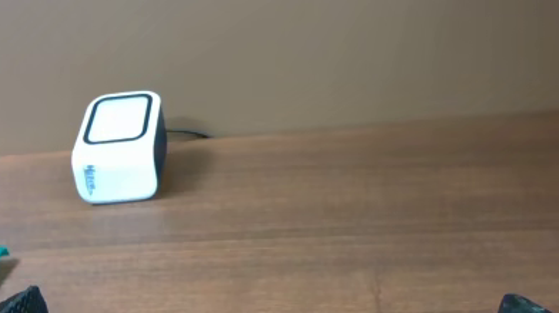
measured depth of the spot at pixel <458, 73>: 0.604 m.
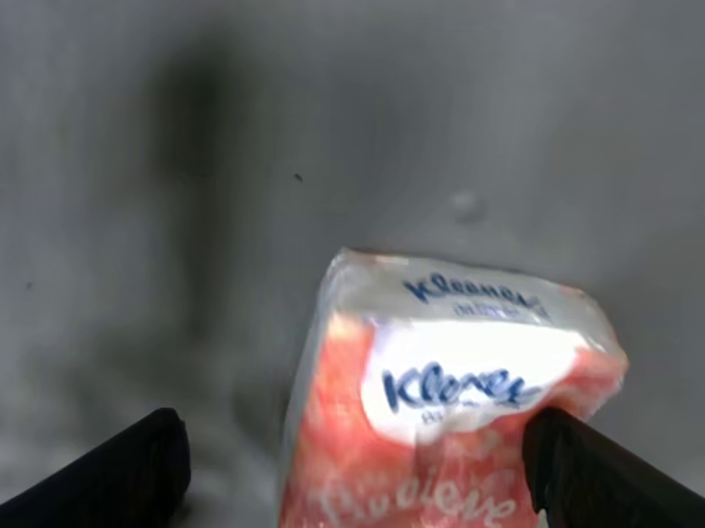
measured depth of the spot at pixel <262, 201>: 0.089 m.
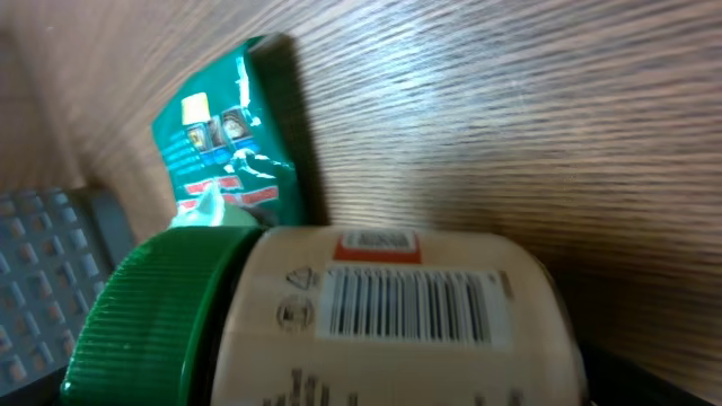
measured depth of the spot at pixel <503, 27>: 0.084 m.
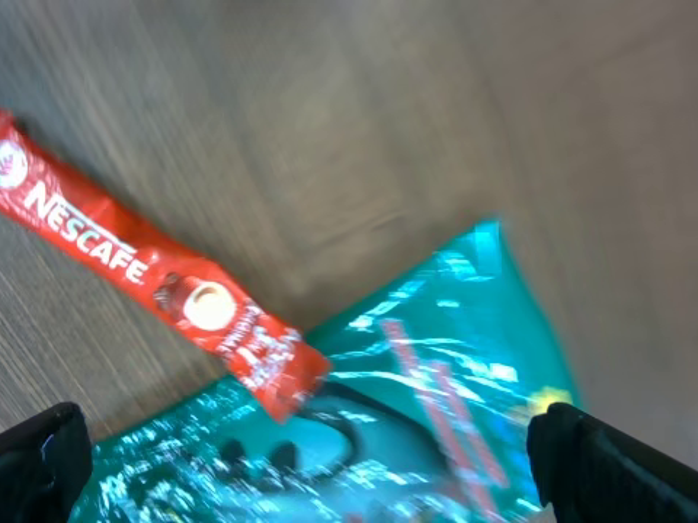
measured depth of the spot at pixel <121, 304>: 0.176 m.
